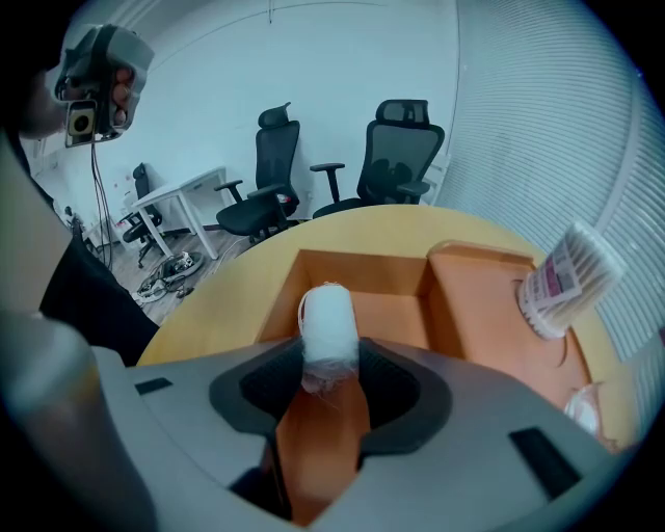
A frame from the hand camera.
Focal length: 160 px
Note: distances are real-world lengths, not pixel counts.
point-to-point distance the spot at pixel x=418, y=152–the spot at pixel x=380, y=182 - 309 mm
white roll position in the image - x=328, y=318
